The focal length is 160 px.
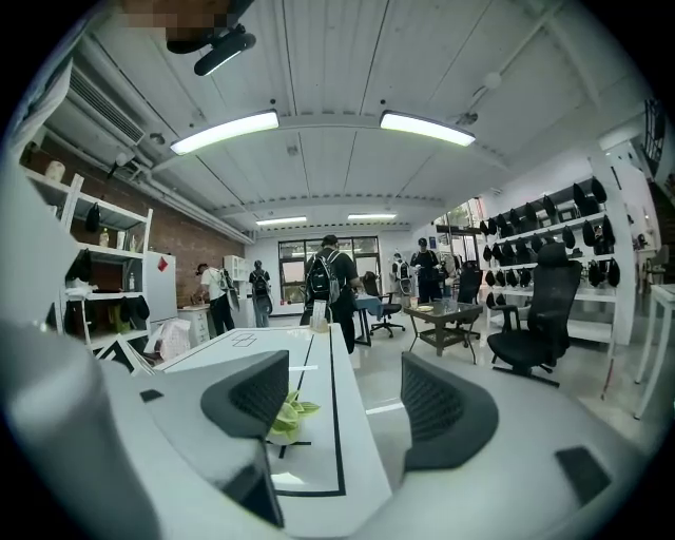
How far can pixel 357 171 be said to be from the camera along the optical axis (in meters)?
2.538

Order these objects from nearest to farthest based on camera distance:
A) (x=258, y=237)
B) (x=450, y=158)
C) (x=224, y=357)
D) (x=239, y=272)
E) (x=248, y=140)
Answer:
(x=224, y=357)
(x=248, y=140)
(x=450, y=158)
(x=239, y=272)
(x=258, y=237)

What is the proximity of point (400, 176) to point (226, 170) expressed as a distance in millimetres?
3106

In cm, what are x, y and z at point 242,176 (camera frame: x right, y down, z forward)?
(-170.3, -169.1, 223.8)

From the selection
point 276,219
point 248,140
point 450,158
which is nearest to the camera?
point 248,140

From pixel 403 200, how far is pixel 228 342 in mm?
4182

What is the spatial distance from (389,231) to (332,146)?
3.616m

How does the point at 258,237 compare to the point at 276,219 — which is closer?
the point at 276,219

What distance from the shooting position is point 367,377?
4.928 feet

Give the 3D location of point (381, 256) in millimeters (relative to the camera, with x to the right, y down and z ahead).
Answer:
(1295, -565, 4984)

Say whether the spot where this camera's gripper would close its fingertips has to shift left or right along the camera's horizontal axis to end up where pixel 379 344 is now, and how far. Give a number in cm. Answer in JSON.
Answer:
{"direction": "right", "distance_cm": 60.8}

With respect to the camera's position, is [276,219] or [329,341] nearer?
[329,341]

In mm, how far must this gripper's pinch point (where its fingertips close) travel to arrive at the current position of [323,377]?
312

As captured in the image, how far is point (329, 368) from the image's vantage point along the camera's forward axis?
387 millimetres

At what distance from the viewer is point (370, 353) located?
2.051m

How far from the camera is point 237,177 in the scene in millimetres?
2230

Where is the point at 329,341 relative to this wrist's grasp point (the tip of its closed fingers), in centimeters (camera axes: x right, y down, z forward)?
(-3.6, 20.7, 48.6)

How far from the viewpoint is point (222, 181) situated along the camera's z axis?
2217mm

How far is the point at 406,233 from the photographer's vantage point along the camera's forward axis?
5.119 m

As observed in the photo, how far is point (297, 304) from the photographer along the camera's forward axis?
489.2 centimetres

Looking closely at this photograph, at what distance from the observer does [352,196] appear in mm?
3433

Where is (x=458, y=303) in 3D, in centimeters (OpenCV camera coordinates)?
(135.8, 33.2, 158.6)

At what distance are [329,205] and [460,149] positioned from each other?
2.736 m

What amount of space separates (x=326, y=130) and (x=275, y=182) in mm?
1609

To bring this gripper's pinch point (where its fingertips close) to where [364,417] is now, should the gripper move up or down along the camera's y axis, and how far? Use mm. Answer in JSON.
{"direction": "down", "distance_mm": 181}

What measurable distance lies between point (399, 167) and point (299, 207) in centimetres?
221.8

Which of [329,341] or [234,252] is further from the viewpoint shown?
[234,252]
